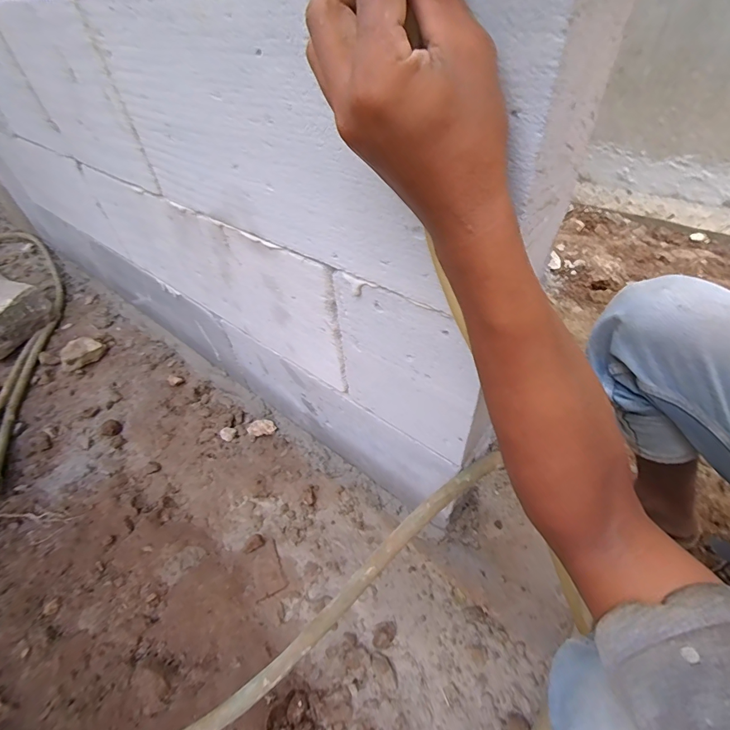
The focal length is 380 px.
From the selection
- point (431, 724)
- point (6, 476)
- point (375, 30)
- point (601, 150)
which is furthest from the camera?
point (601, 150)

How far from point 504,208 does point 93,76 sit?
1.710 ft

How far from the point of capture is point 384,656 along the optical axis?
19.74 inches

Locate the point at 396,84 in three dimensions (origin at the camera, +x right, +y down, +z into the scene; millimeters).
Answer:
(13, -114, 157)

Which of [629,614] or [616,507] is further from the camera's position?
[616,507]

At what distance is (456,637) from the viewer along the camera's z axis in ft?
1.679

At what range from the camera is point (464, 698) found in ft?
1.538

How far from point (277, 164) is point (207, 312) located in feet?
1.346

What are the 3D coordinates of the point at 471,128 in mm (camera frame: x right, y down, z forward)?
(47, -104, 170)

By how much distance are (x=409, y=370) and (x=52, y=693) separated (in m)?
0.578

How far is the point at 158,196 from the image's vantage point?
0.518 meters

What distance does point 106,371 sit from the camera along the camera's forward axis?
0.918m

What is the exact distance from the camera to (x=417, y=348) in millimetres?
355

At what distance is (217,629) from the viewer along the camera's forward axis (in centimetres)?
52.0

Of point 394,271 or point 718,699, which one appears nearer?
point 718,699

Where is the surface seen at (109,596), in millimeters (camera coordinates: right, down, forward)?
(-370, 336, 558)

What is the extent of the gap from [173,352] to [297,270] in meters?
0.666

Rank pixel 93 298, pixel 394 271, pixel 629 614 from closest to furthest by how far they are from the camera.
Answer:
pixel 629 614 < pixel 394 271 < pixel 93 298

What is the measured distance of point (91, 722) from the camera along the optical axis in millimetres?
437

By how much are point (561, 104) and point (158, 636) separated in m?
0.705

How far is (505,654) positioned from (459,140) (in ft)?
1.935

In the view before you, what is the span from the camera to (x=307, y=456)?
691 millimetres

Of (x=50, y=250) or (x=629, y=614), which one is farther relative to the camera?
(x=50, y=250)
